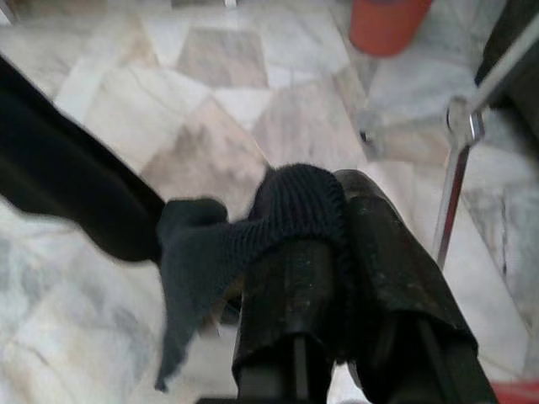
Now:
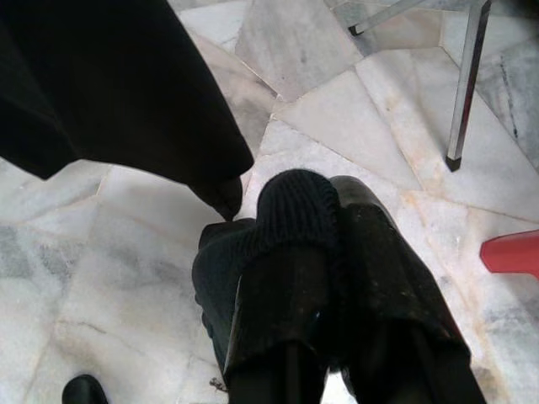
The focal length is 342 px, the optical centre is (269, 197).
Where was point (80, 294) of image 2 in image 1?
[41, 319]
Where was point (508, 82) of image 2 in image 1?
[506, 217]
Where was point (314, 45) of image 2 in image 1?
[324, 141]
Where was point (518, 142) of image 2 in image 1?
[506, 280]
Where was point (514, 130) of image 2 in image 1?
[504, 267]
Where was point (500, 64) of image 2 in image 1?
[501, 197]
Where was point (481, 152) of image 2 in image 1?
[463, 280]
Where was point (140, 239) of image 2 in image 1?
[112, 282]
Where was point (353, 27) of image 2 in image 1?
[364, 133]
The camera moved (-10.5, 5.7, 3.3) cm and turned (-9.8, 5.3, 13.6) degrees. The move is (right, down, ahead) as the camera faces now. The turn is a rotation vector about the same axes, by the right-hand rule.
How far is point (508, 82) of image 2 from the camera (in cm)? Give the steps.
Same point in image 1: (506, 217)
Lens distortion: small
With the camera's turn undone = (506, 217) rotated by (9.8, -5.3, -13.6) degrees = (457, 109)
Parallax in x = 457 - 508 = -51 px
Pixels from centre = 457 - 269 = 188 px
Depth = (focal length * move right - pixels from centre * move ahead) / parallax = (342 * (-10.5) - 188 * 3.3) / (-51) = (-3591 - 620.4) / (-51) = -4211.4 / (-51) = 82.6 cm
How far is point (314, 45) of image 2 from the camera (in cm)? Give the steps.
Same point in image 1: (324, 141)
Lens distortion: small
With the camera's turn undone = (324, 141) rotated by (9.8, -5.3, -13.6) degrees = (272, 72)
Parallax in x = 272 - 314 = -42 px
Pixels from centre = 272 - 269 = 3 px
Depth = (focal length * move right - pixels from centre * move ahead) / parallax = (342 * (-10.5) - 3 * 3.3) / (-42) = (-3591 - 9.9) / (-42) = -3600.9 / (-42) = 85.7 cm
